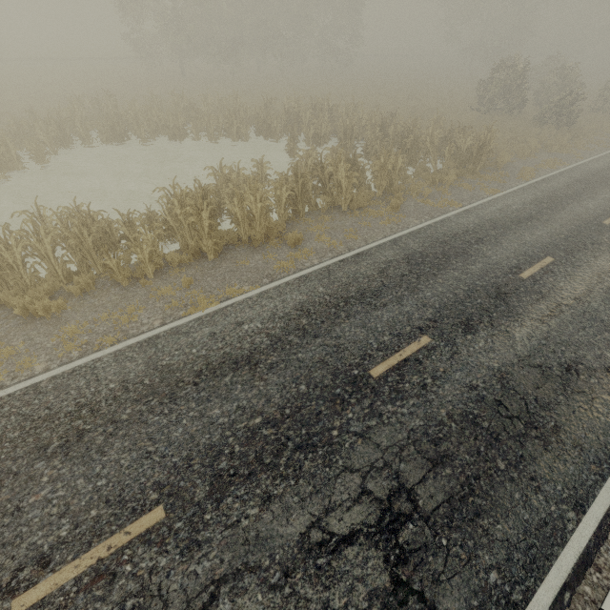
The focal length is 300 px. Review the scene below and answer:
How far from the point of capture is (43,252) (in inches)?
321

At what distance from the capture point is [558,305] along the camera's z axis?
7828mm

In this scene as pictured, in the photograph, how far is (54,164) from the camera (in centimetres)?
1593

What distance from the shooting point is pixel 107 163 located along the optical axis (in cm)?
1666

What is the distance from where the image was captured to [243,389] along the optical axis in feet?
19.1

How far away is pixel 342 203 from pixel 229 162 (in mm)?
9053

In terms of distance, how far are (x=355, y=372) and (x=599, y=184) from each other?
16.3 meters

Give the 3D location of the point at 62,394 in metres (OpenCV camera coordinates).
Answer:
(-4.53, 1.67, 5.70)

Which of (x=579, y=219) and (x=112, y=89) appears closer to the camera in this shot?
(x=579, y=219)

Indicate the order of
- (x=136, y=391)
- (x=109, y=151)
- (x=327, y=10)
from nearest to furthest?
(x=136, y=391) → (x=109, y=151) → (x=327, y=10)

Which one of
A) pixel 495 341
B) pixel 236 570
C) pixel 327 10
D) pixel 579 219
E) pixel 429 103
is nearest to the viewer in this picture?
pixel 236 570

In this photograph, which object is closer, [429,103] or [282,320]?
[282,320]

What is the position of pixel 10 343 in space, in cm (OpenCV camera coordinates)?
(-654, 86, 676)

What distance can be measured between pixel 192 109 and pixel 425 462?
873 inches

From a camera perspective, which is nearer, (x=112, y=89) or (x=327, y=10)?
(x=112, y=89)

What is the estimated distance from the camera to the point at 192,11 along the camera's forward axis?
28.6 m

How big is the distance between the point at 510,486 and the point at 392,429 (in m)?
1.91

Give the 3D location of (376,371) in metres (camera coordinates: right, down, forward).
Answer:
(1.46, 1.34, 6.18)

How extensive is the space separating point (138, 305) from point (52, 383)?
8.14ft

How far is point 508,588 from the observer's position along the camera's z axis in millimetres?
3955

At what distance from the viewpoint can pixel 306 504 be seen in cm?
447
